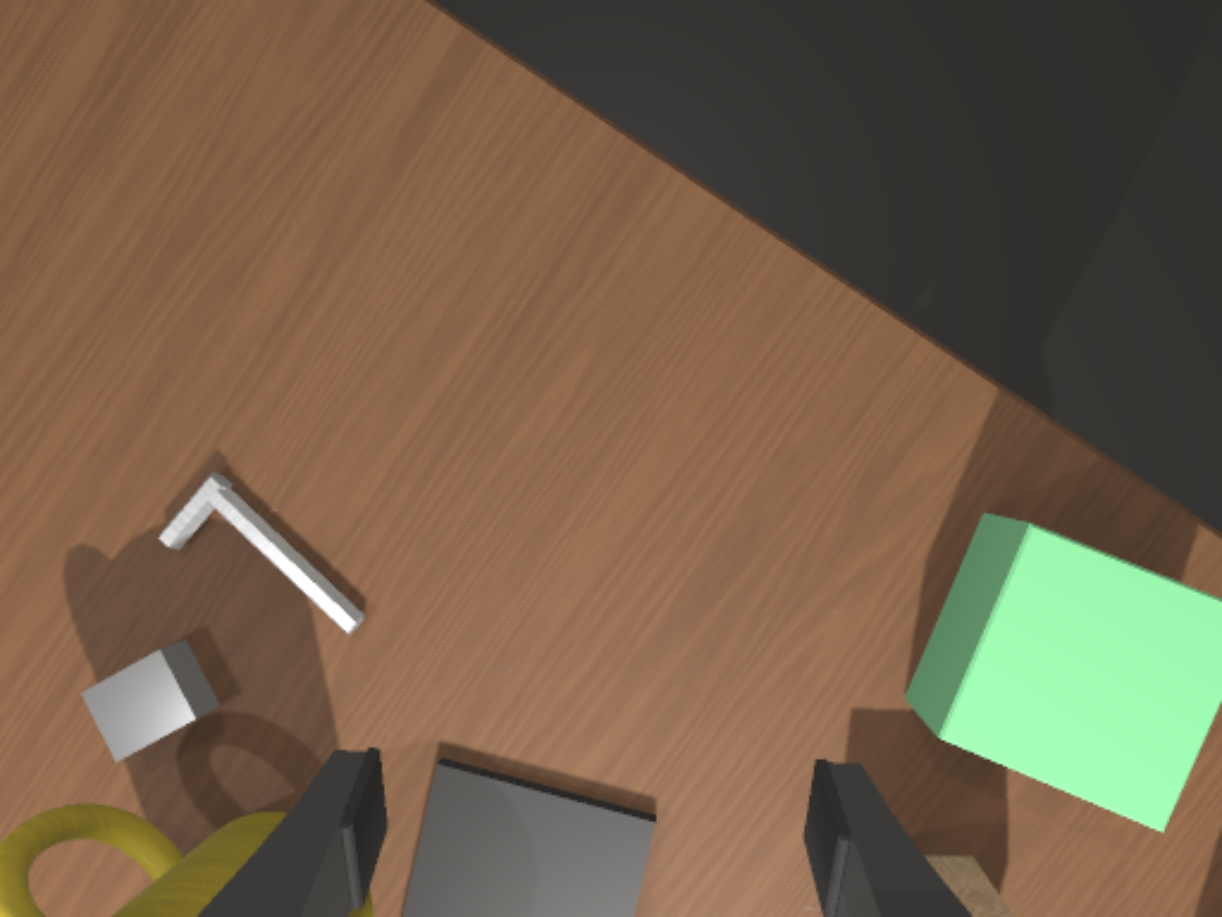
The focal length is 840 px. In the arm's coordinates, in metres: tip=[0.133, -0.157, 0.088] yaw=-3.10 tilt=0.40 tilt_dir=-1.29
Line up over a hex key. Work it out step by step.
Hex key: pixel (266, 543)
Going straight down, the gripper lands at: (646, 608)
Gap right in the picture ≈ -0.122 m
Gap up in the picture ≈ 0.017 m
Picture right, in the arm's axes = (cos(yaw), sin(yaw)) = (cos(-3.10), sin(-3.10)) = (-0.999, -0.042)
Picture up, in the arm's axes = (-sin(yaw), cos(yaw)) = (0.042, -0.999)
Move = gap right · picture right + gap up · picture up = -0.122 · (-0.999, -0.042) + 0.017 · (0.042, -0.999) = (0.123, -0.012) m
Target = tip + move = (0.133, -0.157) + (0.123, -0.012) = (0.256, -0.169) m
Length of the move = √(0.123² + (-0.012)²) = 0.124 m
Lined up before moving (within 0.02 m)? 0.124 ≥ 0.02, so no
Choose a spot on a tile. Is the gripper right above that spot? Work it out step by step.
Tile: pixel (523, 851)
Going straight down, the gripper lands at: (646, 608)
Gap right in the picture ≈ -0.036 m
Gap up in the picture ≈ -0.078 m
Picture right, in the arm's axes = (cos(yaw), sin(yaw)) = (cos(-3.10), sin(-3.10)) = (-0.999, -0.042)
Picture up, in the arm's axes = (-sin(yaw), cos(yaw)) = (0.042, -0.999)
Move = gap right · picture right + gap up · picture up = -0.036 · (-0.999, -0.042) + (-0.078) · (0.042, -0.999) = (0.033, 0.079) m
Target = tip + move = (0.133, -0.157) + (0.033, 0.079) = (0.166, -0.078) m
Length of the move = √(0.033² + 0.079²) = 0.086 m
Lined up (within 0.02 m)? 0.086 ≥ 0.02, so no
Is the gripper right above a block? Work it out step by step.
Block: pixel (1072, 669)
Going straight down, the gripper lands at: (646, 608)
Gap right in the picture ≈ 0.113 m
Gap up in the picture ≈ -0.004 m
Picture right, in the arm's axes = (cos(yaw), sin(yaw)) = (cos(-3.10), sin(-3.10)) = (-0.999, -0.042)
Picture up, in the arm's axes = (-sin(yaw), cos(yaw)) = (0.042, -0.999)
Move = gap right · picture right + gap up · picture up = 0.113 · (-0.999, -0.042) + (-0.004) · (0.042, -0.999) = (-0.113, -0.001) m
Target = tip + move = (0.133, -0.157) + (-0.113, -0.001) = (0.020, -0.158) m
Length of the move = √((-0.113)² + (-0.001)²) = 0.113 m
Lined up (within 0.02 m)? 0.113 ≥ 0.02, so no
